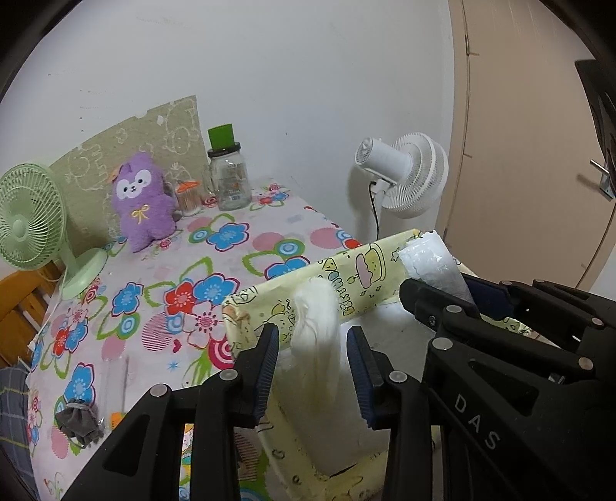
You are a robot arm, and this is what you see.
(1) For the log: distance between the green lid seen at x=221, y=137 and the yellow cartoon-print fabric box seen at x=362, y=277 (cm)?
Solution: 39 cm
(2) Need depth of point x=483, y=313 from the camera. Give it in cm.
Solution: 11 cm
(3) quick check: the green lid seen at x=221, y=137 or the white floor fan seen at x=408, y=173 closer to cam?
Solution: The green lid
(4) Please tell me whether the yellow cartoon-print fabric box seen at x=362, y=277 or the flowered table seen at x=231, y=246 is farther from the camera.
Solution: The flowered table
(5) what depth is the purple plush seen at x=141, y=200 at
Give it in cm.
Solution: 38 cm
